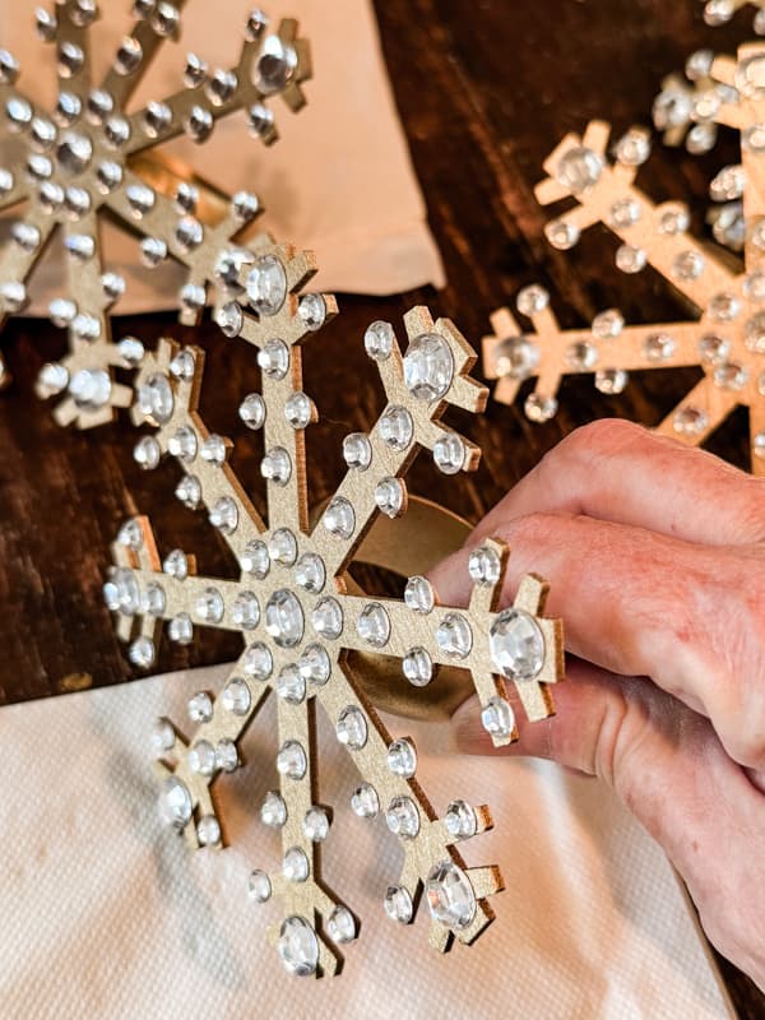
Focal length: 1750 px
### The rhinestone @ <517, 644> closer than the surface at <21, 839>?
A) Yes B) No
A

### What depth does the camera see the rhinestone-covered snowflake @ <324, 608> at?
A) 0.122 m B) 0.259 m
B

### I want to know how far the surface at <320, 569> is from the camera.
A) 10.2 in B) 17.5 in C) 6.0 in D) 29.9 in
A

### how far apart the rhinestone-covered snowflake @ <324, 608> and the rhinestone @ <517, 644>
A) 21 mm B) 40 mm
B

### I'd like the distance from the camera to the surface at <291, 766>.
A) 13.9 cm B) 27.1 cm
B

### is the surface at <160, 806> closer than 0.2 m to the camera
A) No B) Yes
A

